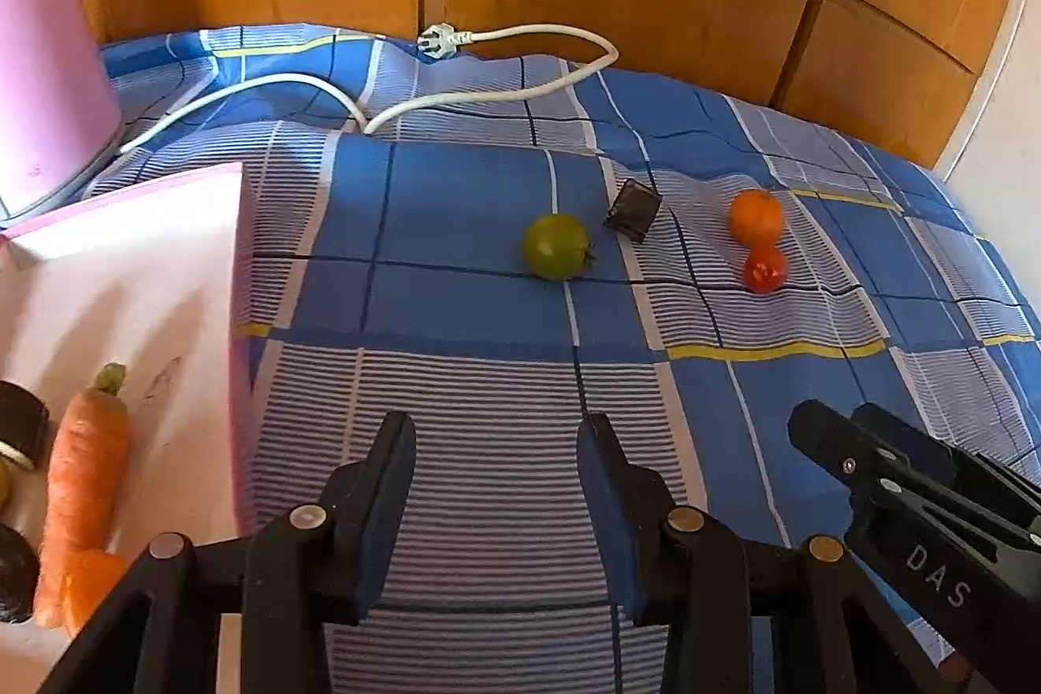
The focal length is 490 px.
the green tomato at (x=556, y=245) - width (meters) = 0.034
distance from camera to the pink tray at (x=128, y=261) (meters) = 0.207
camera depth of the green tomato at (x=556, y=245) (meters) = 0.225
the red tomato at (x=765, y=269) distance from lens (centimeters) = 24.1
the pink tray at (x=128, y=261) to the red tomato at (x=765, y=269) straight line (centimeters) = 35.2
